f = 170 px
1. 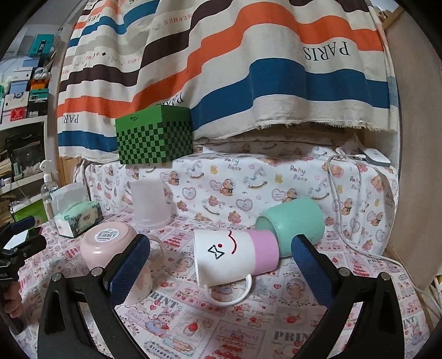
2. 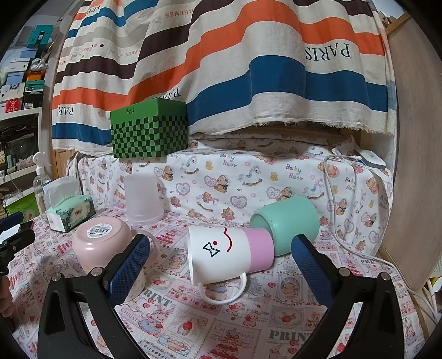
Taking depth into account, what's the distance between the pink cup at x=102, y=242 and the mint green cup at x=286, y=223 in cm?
approx 23.6 centimeters
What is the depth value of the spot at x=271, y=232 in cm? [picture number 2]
The depth is 22.2 centimeters.
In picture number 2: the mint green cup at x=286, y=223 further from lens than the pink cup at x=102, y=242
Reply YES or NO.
YES
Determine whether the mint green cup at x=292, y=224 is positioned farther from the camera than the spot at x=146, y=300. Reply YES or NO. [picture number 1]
YES
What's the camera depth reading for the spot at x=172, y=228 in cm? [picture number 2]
Looks like 34.5 centimeters.
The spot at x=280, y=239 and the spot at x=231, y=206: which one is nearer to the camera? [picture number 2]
Pretty sure it's the spot at x=280, y=239.
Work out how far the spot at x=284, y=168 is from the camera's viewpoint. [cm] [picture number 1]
That's 30.8 centimeters.
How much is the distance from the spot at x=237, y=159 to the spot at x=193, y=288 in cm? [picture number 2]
Around 24.4 centimeters, point to point.
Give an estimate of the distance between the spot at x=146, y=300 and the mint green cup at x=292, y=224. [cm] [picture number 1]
Just about 23.2 centimeters.
